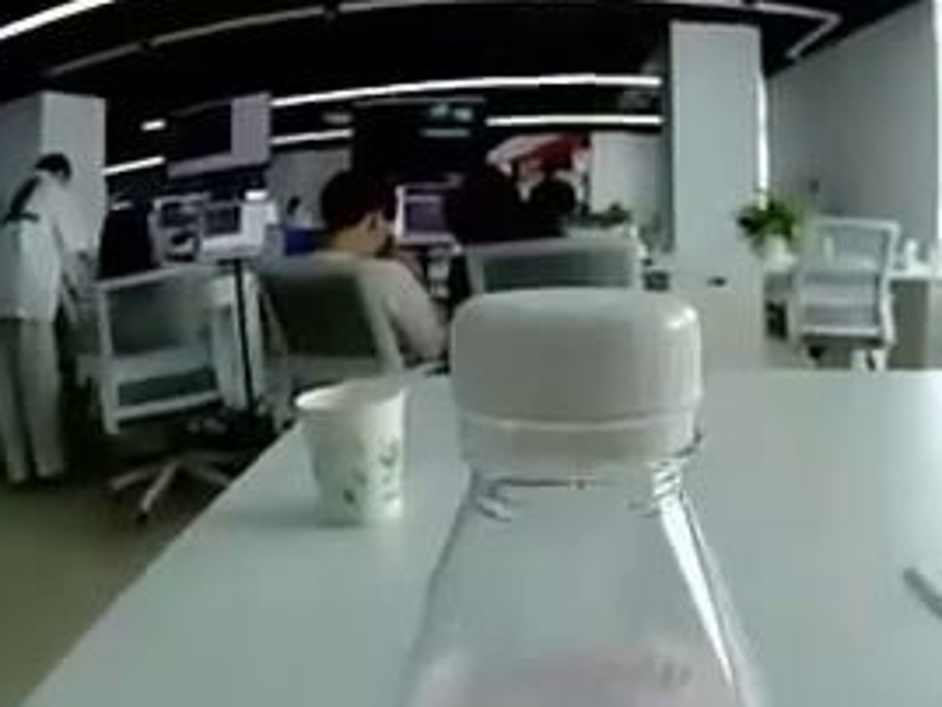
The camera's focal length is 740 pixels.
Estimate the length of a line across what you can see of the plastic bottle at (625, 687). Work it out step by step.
Real size ≈ 5.0 cm
Endpoints: (407, 687), (754, 687)
Size in the image = 754 − 407 = 347 px
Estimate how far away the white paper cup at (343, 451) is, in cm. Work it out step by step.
Real size ≈ 5.9 cm
Endpoints: (309, 451), (400, 451)
Size in the image = 400 − 309 = 91 px
Distance = focal length × real size ÷ size in the image = 740 × 5.9 ÷ 91 = 48.0 cm
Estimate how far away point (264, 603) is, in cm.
36.7
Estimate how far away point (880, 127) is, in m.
4.315
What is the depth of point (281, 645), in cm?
32.8
